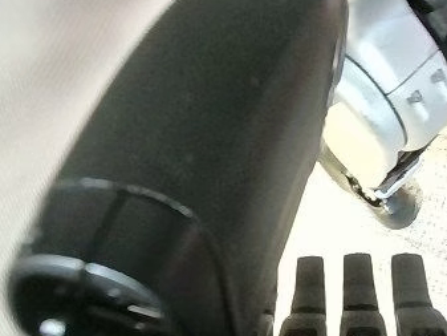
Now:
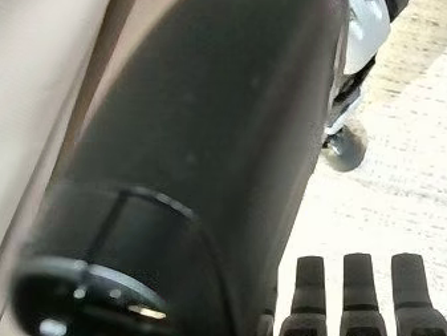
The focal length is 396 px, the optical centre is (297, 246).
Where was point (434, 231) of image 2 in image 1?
out of view
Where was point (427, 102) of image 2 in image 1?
out of view
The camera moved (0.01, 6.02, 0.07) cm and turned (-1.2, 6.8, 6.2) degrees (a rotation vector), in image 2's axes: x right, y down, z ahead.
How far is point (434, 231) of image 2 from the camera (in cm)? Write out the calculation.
Same point in image 1: out of view, so can't triangulate
Estimated depth ≈ 54.6 cm
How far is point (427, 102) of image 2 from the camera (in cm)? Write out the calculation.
Same point in image 1: out of view, so can't triangulate
Estimated depth ≈ 55.8 cm
